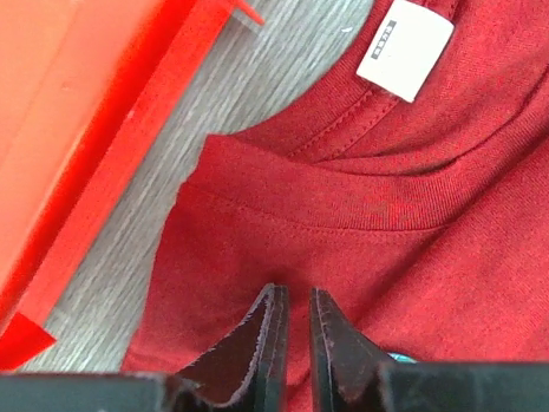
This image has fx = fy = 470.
Operator: Does the white label measure wider than 4.6 centimeters across?
Robot: Nope.
